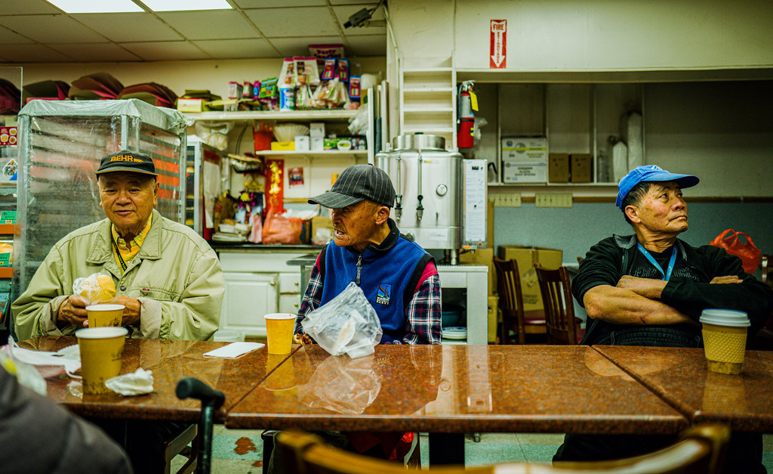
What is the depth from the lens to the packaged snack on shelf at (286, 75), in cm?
524.2
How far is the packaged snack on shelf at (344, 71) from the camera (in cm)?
524.6
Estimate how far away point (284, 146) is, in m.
5.33
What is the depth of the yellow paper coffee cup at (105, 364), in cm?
107.7
